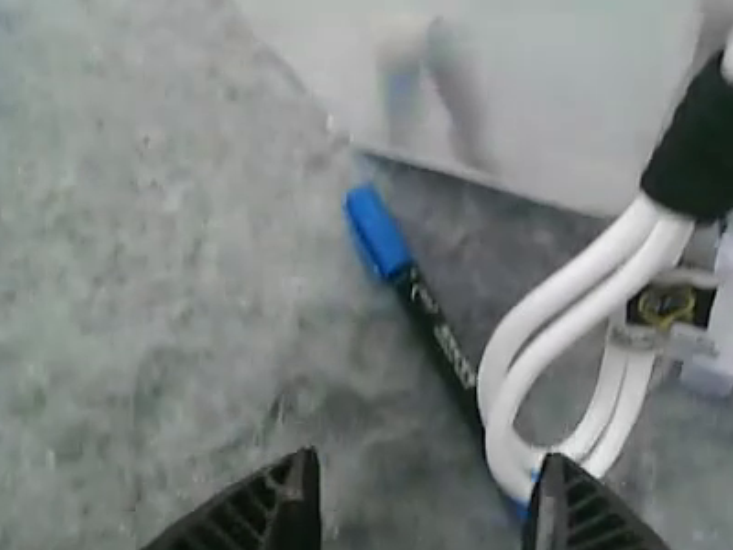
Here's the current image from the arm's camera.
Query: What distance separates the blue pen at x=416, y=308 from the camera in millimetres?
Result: 272 millimetres or so.
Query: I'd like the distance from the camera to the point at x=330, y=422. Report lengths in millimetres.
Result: It's roughly 255 millimetres from the lens.
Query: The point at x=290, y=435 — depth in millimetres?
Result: It's roughly 252 millimetres from the lens.
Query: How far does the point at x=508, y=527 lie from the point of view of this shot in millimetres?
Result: The camera is 238 millimetres from the point at x=508, y=527.
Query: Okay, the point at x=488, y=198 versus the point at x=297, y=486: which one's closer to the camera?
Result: The closer one is the point at x=297, y=486.
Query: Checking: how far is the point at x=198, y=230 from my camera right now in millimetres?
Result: Close to 295 millimetres.
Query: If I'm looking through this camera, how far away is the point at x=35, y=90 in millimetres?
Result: It's 332 millimetres away.
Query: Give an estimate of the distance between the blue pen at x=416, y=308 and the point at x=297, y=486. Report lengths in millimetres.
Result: Around 158 millimetres, point to point.
